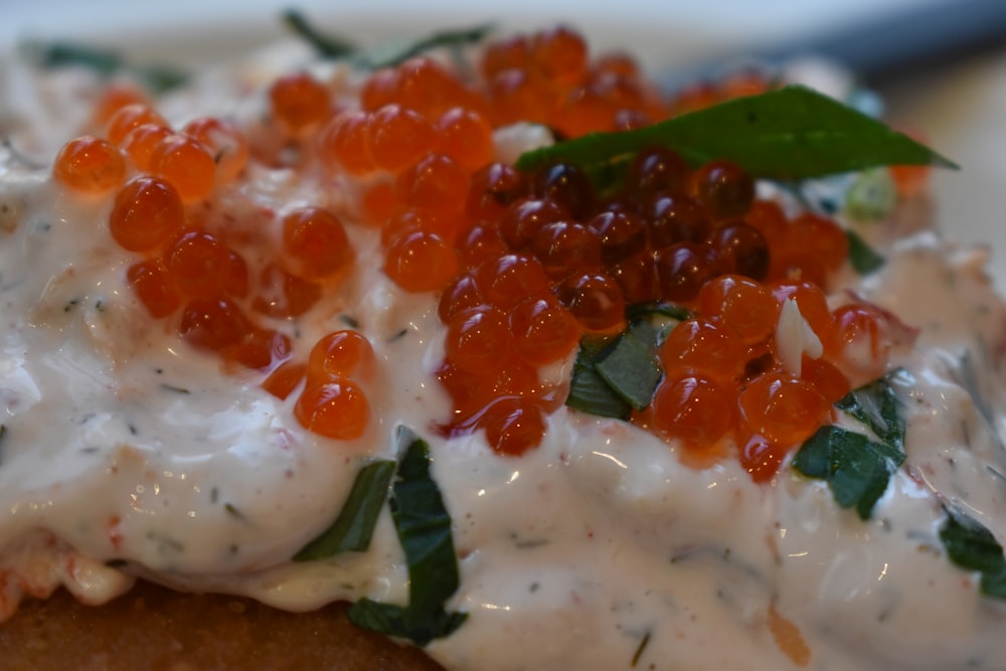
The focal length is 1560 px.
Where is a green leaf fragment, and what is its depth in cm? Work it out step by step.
Pixel: (752, 140)
Opposite edges: (517, 161), (949, 161)
Size in pixels = 949 - 517 = 432 px
Actual size ~ 3.0 cm
Distance = focal length * actual size / size in pixels = 1560 * 3.0 / 432 = 10.8 cm
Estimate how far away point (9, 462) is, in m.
0.093
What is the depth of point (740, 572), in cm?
9.4
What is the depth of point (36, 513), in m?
0.092
